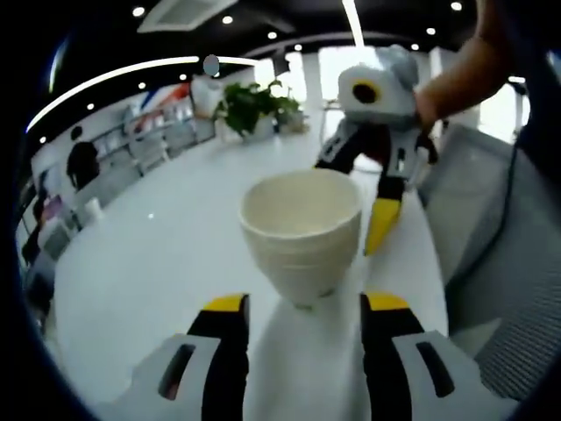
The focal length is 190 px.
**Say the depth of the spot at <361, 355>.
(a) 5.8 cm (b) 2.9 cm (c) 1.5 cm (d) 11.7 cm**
d

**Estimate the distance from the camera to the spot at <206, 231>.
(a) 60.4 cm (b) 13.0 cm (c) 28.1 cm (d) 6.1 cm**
c

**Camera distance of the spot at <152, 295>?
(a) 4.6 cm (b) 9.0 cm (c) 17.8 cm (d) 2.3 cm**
c

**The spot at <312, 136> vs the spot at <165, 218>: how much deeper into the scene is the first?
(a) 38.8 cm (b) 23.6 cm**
a

